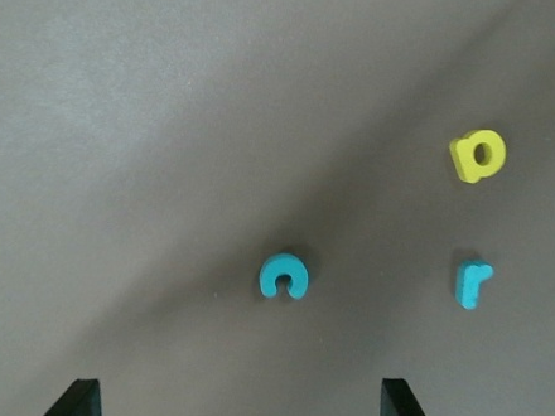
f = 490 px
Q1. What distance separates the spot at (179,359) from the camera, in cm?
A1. about 25.4 centimeters

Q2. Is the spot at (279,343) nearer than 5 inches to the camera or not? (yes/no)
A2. no

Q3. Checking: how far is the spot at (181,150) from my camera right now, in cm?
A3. about 23.3 centimeters

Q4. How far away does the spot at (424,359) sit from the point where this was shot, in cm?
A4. about 27.5 centimeters

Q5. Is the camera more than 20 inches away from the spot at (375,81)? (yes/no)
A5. no

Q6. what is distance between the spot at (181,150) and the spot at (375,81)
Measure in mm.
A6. about 101 millimeters

